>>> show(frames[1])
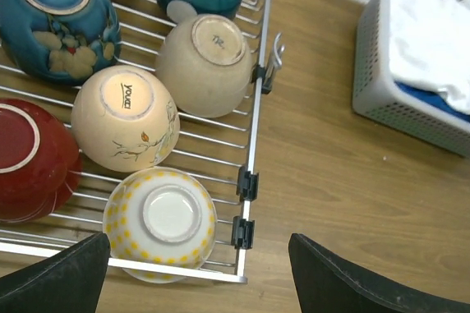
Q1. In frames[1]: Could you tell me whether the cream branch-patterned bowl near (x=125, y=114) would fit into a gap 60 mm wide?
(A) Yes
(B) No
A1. B

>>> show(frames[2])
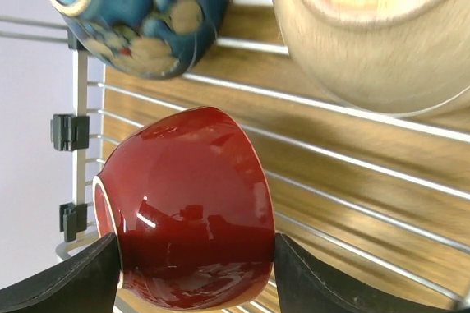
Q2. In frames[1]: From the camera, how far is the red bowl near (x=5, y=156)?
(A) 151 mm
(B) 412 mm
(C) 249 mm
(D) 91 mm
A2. C

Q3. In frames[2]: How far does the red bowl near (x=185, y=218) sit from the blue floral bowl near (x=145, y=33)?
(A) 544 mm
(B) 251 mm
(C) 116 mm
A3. C

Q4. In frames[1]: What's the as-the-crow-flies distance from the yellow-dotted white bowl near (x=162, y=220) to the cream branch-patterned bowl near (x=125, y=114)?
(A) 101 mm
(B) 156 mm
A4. A

